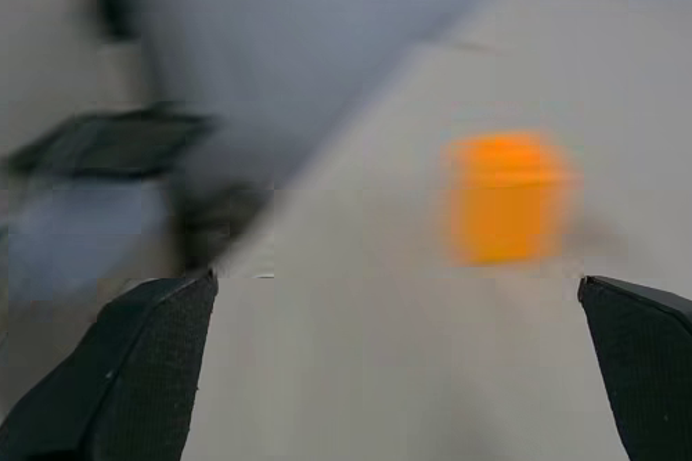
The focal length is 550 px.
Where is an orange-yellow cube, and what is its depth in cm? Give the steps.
Pixel: (508, 194)
Opposite edges: (509, 133), (509, 260)
Apparent size = 260 − 133 = 127 px
Actual size ≈ 4.9 cm
Depth = focal length × actual size / apparent size = 550 × 4.9 / 127 = 21.2 cm
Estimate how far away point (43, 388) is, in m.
0.062
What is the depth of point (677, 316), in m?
0.076
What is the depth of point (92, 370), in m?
0.064
